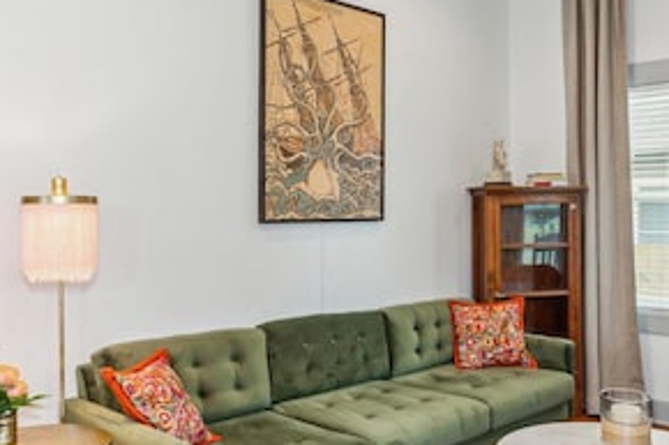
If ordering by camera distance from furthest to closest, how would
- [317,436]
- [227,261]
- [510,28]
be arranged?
[510,28], [227,261], [317,436]

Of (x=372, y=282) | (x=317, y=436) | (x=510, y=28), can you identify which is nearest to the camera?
(x=317, y=436)

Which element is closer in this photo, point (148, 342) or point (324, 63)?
point (148, 342)

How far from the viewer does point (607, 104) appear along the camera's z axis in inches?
195

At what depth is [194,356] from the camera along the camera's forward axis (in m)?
3.37

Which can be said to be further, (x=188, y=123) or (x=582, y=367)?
(x=582, y=367)

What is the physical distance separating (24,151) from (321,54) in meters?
1.82

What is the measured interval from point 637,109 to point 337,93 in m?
2.18

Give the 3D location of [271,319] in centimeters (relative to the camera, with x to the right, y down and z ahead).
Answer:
(-35, 53, 403)

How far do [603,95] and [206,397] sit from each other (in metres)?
3.35

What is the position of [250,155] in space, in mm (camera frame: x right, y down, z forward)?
(-449, -359, 3901)

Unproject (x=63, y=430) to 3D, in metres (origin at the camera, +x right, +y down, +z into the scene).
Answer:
(-1.01, 0.77, 2.74)

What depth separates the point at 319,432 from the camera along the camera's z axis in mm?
3200

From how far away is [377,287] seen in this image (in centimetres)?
463

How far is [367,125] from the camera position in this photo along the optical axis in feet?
14.8

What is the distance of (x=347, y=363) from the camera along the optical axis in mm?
3994

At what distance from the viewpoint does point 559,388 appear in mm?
4179

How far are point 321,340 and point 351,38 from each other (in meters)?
1.81

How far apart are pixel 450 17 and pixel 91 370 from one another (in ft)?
11.2

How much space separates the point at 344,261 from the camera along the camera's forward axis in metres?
4.42

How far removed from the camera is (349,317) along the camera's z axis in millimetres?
4128

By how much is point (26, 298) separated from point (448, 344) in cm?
255
